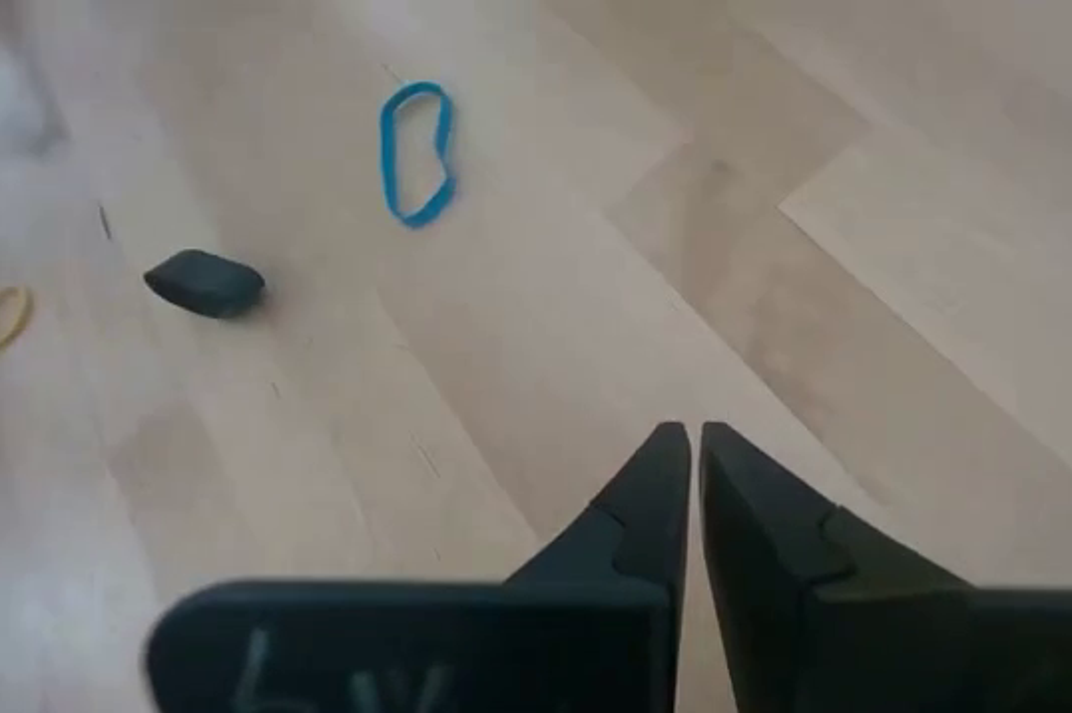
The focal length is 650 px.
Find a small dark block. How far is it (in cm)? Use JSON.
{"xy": [204, 281], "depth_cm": 27.7}
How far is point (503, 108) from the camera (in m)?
0.28
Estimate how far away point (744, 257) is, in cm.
23.3
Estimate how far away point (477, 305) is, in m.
0.26
